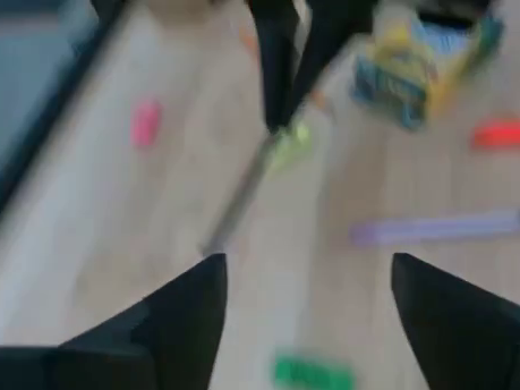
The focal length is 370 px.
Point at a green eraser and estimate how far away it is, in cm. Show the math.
Position in the image: (316, 378)
Edge pixels: (274, 367), (353, 387)
Span in the image = √((353 − 274)² + (387 − 367)²) = 81 px
Actual span ≈ 4.8 cm
Depth = focal length × actual span / span in the image = 370 × 4.8 / 81 = 21.9 cm
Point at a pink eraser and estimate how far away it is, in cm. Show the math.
Position in the image: (145, 120)
Edge pixels: (132, 122), (159, 125)
Span in the image = √((159 − 132)² + (125 − 122)²) = 27 px
Actual span ≈ 2.9 cm
Depth = focal length × actual span / span in the image = 370 × 2.9 / 27 = 39.7 cm
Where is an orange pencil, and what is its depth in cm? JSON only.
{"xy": [500, 135], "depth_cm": 26.1}
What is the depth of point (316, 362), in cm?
22.6
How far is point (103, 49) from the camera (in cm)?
45.5
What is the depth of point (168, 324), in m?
0.066
